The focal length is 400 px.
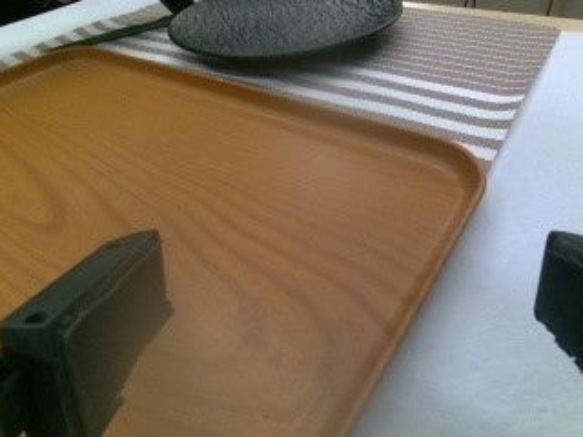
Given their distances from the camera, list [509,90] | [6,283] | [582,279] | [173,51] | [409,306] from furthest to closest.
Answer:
[173,51] > [509,90] > [6,283] > [409,306] > [582,279]

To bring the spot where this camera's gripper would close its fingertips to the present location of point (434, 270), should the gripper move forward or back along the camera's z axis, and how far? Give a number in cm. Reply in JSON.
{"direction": "forward", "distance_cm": 3.7}

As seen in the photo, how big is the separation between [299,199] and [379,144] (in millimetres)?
60

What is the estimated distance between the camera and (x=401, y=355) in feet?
0.46

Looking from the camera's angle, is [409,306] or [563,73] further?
[563,73]

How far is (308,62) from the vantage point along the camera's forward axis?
1.031 ft

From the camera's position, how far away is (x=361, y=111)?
0.25 metres

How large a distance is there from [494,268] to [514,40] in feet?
0.80

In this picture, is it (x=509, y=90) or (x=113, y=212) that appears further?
(x=509, y=90)

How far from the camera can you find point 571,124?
226 mm

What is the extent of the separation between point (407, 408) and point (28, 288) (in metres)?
0.16

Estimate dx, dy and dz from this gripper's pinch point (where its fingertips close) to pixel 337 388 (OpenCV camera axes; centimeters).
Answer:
(0.1, 5.0, 1.9)

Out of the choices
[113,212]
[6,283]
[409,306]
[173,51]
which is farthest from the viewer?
[173,51]

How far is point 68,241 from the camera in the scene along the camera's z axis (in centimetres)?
19.4

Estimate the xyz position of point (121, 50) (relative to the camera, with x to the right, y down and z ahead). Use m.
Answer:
(-0.162, -0.161, 0.385)

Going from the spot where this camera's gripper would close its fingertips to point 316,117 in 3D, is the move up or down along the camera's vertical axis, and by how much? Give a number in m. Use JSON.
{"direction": "up", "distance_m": 0.069}

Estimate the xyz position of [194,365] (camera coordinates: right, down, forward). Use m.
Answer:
(-0.035, 0.052, 0.143)

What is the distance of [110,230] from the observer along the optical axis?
19.7 centimetres

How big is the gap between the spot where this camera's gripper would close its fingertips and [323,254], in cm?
6.2

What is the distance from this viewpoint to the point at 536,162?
8.07 inches

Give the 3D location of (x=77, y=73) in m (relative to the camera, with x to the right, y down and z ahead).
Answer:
(-0.179, -0.122, 0.341)

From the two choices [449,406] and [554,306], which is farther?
[449,406]

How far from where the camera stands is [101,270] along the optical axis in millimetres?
74

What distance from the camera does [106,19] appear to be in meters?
0.46

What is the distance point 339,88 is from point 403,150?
89 millimetres

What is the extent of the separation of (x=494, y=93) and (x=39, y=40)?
445mm
